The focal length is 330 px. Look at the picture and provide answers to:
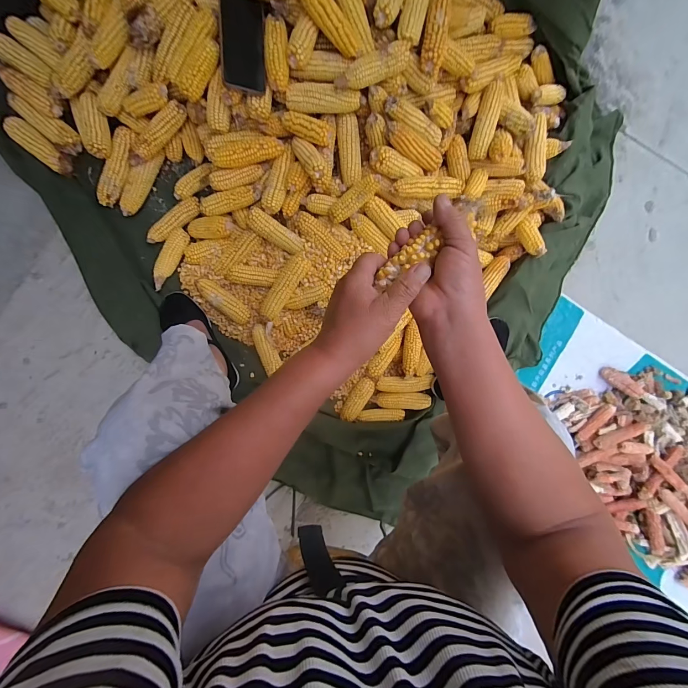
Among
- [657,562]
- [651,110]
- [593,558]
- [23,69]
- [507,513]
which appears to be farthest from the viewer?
[651,110]

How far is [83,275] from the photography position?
0.711 m

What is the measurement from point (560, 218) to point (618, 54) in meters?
0.704

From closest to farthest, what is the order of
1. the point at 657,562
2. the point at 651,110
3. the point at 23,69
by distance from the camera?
the point at 23,69
the point at 657,562
the point at 651,110

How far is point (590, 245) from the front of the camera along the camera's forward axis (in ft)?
3.143

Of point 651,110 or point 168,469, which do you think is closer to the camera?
point 168,469

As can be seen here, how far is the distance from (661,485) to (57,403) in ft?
4.793

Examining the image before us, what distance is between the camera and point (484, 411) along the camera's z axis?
0.988 ft

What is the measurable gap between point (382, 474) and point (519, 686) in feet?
2.157

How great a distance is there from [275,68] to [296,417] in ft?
2.144

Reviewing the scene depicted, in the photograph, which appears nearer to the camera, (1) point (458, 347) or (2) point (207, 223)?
(1) point (458, 347)

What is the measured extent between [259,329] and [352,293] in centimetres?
47.8

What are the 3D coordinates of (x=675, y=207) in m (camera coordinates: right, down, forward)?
(0.995, -0.412, 0.989)

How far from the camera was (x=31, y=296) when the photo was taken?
0.714 m

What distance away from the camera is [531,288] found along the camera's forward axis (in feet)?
2.673

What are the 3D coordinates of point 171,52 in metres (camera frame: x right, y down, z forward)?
(-0.325, -0.550, 0.621)

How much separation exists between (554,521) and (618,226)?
1.055 metres

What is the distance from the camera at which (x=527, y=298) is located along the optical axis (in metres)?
0.819

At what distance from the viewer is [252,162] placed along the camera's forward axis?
25.93 inches

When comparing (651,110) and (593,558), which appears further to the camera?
(651,110)

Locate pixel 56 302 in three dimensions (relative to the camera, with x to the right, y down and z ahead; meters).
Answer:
(-0.626, -0.090, 0.717)

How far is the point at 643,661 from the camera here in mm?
174

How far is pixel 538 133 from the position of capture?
0.744 m
